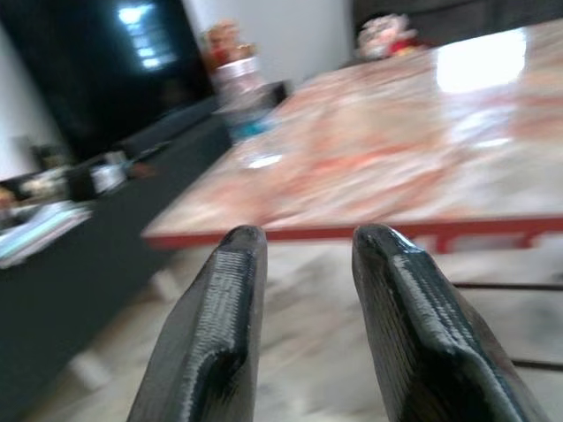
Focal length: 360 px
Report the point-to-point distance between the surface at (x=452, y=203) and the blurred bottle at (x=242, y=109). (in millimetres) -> Around 281mm.
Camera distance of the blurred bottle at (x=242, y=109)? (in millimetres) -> It's about 461mm away.
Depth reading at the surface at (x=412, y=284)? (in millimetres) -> Close to 64mm.
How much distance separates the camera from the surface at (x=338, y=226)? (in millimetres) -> Depth: 326mm.
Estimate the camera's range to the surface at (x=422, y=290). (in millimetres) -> About 63mm.
